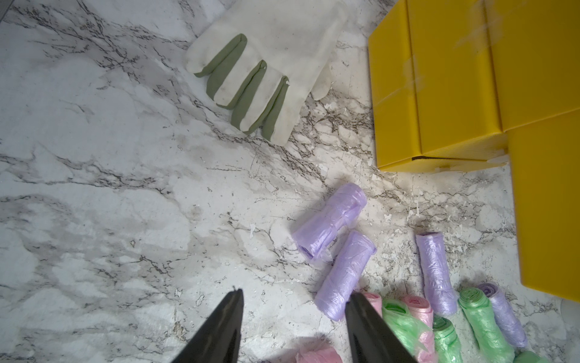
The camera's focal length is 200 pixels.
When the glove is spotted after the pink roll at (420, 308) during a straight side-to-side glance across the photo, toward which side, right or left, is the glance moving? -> left
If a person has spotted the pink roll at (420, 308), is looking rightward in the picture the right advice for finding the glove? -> no
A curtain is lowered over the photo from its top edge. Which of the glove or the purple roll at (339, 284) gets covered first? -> the glove
